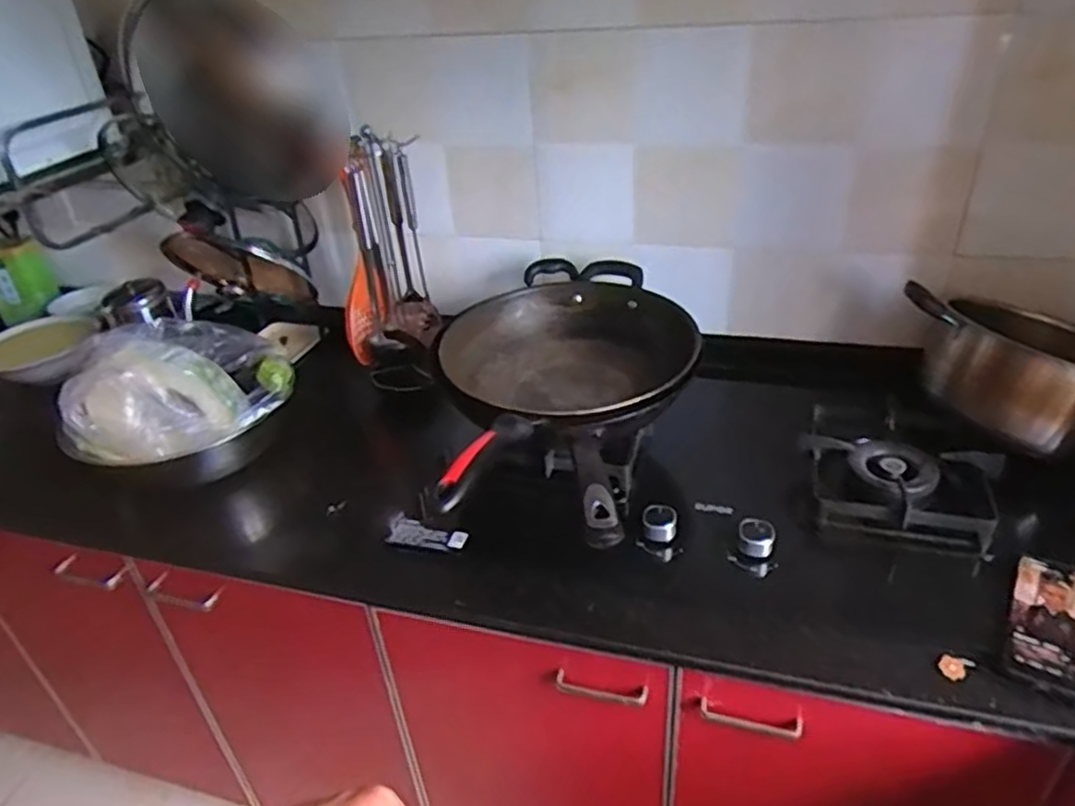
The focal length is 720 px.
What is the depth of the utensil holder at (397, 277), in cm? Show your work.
Edges: (389, 138), (394, 391)
Real size ≈ 40.2 cm
Size in pixels = √((394 - 389)² + (391 - 138)²) = 253 px
Distance from the camera = focal length · real size / size in pixels = 720 · 40.2 / 253 = 114.4 cm
